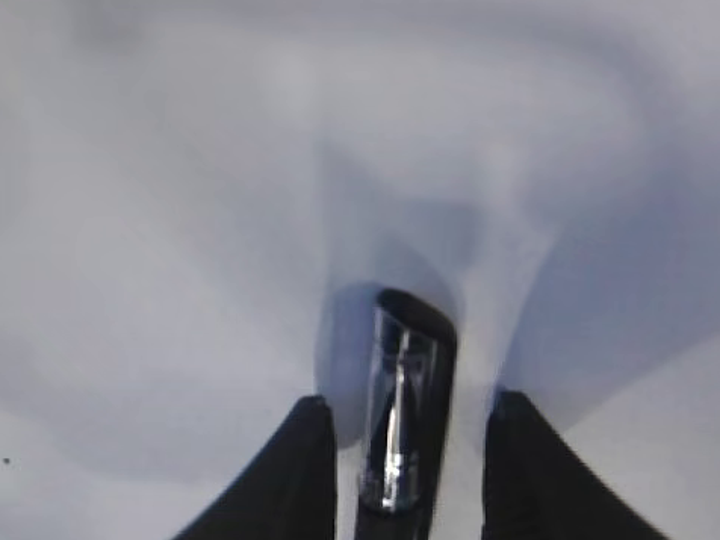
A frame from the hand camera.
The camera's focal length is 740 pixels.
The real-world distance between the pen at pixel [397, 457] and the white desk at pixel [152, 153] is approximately 6 cm.
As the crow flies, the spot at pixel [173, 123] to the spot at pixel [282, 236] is 2 cm.
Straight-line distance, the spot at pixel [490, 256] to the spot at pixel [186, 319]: 5 cm.
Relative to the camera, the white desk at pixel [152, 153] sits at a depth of 11 cm.
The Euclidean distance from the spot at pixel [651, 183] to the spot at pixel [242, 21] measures 6 cm.
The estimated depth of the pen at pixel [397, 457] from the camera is 12 cm.
